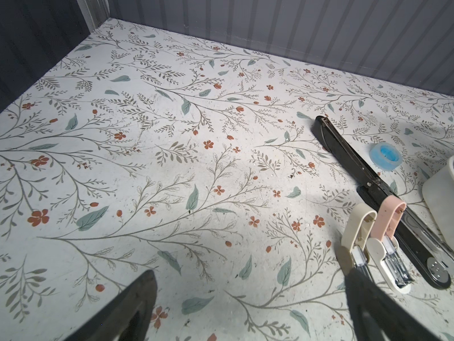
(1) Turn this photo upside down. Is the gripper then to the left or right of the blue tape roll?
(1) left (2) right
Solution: 2
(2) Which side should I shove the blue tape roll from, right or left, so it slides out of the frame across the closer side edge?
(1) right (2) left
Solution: 2
